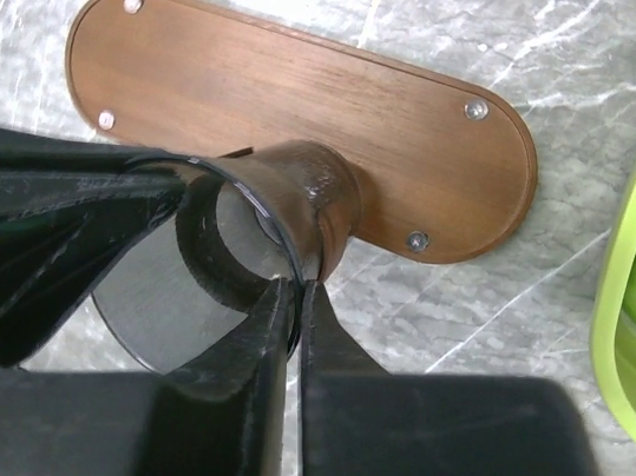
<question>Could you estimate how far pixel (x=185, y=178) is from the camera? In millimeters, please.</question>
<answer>164 millimeters</answer>
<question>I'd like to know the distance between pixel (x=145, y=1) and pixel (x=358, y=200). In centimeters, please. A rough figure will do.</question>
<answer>19 centimeters</answer>
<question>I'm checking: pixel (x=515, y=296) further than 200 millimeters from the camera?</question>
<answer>Yep</answer>
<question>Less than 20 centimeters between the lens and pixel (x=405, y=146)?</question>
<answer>Nope</answer>
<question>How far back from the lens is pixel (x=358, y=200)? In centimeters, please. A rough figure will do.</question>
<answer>26 centimeters</answer>
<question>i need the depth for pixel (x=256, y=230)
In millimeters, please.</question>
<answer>211 millimeters</answer>
